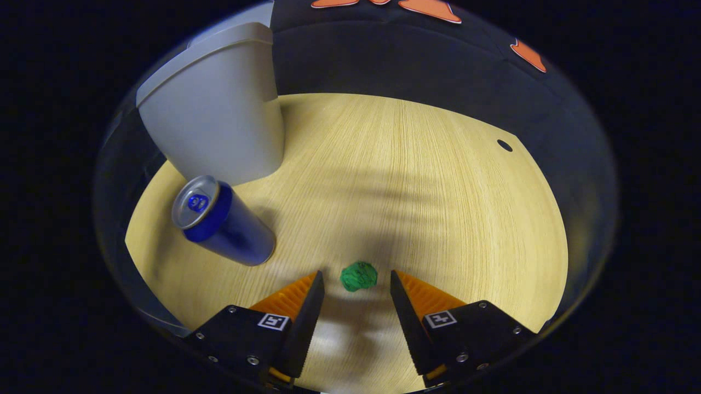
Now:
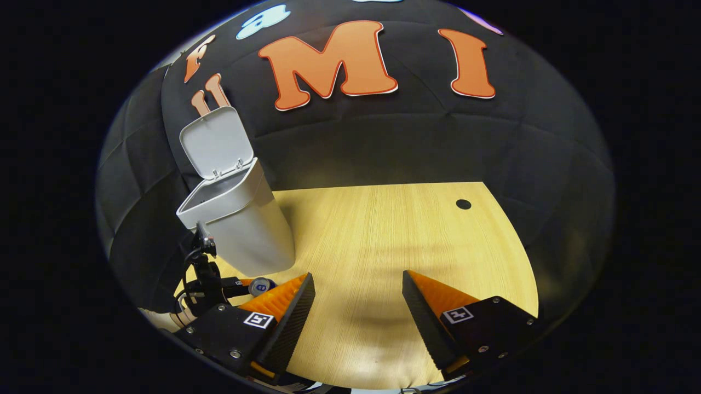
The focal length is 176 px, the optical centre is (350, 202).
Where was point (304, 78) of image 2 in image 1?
out of view
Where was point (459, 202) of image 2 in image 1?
[498, 142]
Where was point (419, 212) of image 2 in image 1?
[460, 137]
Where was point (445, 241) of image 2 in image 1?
[490, 175]
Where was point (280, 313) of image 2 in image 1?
on the gripper
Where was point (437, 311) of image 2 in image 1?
on the gripper
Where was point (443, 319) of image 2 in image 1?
on the gripper
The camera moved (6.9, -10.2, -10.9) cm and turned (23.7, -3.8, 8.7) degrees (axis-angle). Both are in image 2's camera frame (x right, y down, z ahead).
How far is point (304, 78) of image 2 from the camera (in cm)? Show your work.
Same point in image 1: out of view, so can't triangulate
Depth by eye ≈ 36.1 cm
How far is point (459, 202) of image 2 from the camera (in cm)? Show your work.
Same point in image 1: (498, 142)
Lens distortion: too large to triangulate
Depth by eye ≈ 46.7 cm
